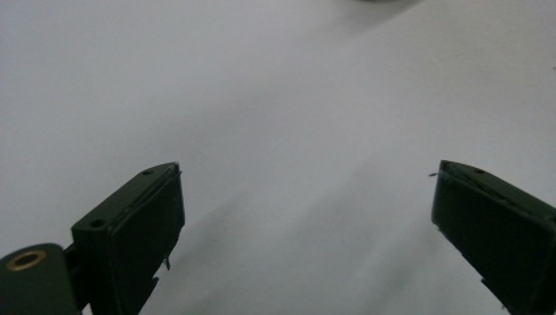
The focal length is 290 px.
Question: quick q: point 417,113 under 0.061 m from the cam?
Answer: no

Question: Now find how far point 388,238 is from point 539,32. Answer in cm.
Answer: The distance is about 19 cm.

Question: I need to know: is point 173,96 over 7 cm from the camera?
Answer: yes

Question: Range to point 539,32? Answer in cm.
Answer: Looks like 19 cm.

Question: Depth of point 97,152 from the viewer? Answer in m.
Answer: Point 97,152 sits about 0.13 m away.

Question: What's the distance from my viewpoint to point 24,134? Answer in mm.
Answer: Around 139 mm.

